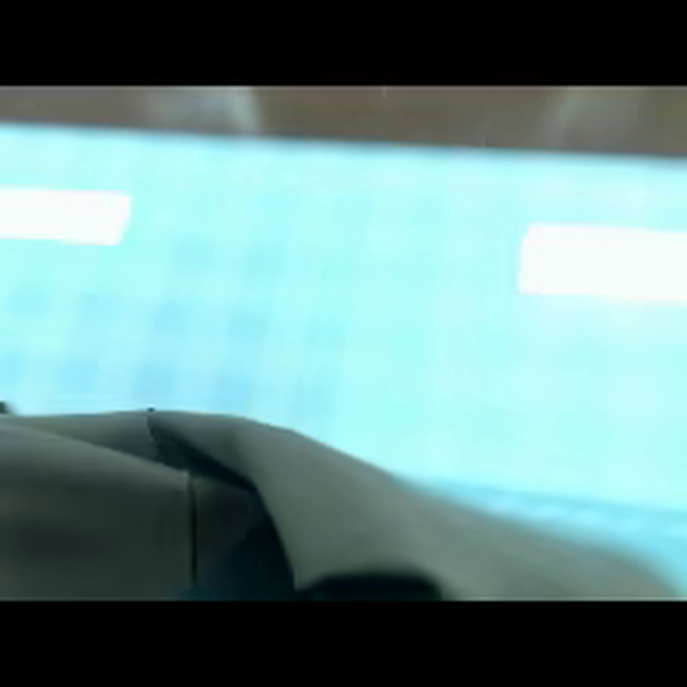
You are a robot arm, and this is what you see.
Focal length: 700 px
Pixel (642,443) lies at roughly 60cm from the camera.
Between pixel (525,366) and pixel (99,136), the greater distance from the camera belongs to pixel (99,136).
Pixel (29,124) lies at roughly 83cm from the camera.
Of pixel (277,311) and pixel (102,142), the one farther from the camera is pixel (102,142).
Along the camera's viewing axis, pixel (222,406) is 65cm out.
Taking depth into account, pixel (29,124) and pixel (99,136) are 9cm apart.
